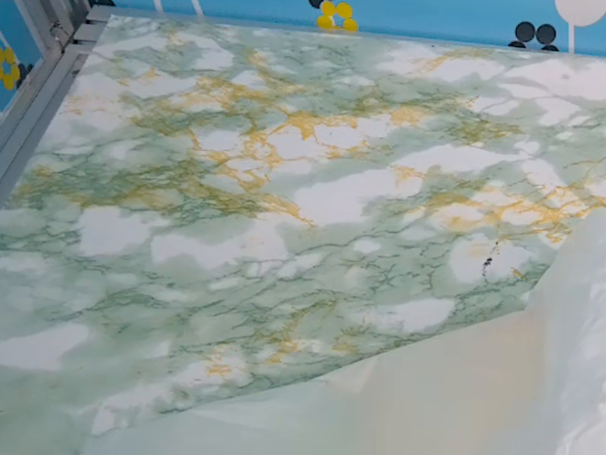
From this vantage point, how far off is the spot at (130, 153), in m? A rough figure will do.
0.53
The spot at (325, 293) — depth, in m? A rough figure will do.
0.42
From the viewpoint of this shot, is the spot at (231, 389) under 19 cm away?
No.
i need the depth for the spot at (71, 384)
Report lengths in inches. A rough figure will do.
16
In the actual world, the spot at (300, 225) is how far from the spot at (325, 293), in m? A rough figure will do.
0.06
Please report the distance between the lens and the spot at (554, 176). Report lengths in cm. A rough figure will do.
47
